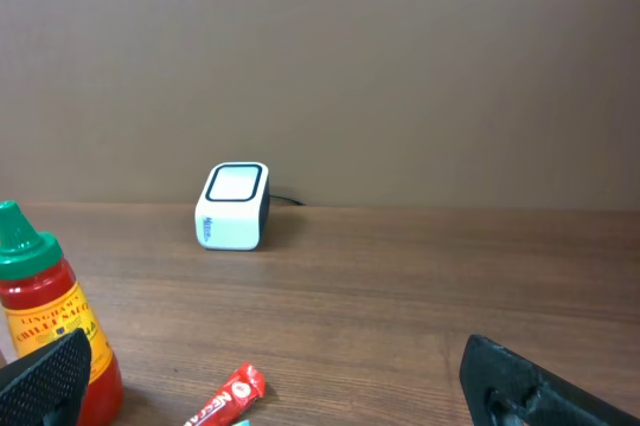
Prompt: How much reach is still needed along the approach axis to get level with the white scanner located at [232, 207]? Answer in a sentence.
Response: The approach depth from the fingertips to the white scanner located at [232, 207] is about 0.396m.

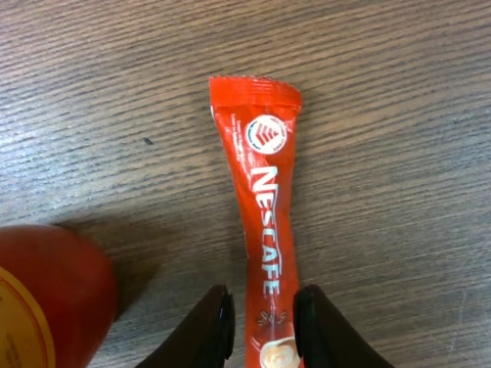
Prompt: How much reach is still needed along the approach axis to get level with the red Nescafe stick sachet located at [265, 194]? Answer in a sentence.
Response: The approach depth from the fingertips to the red Nescafe stick sachet located at [265, 194] is about 0.032m.

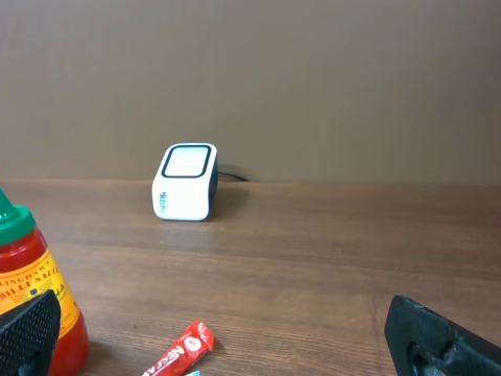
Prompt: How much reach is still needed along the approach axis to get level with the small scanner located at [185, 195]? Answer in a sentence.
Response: The approach depth from the fingertips to the small scanner located at [185, 195] is about 0.385m.

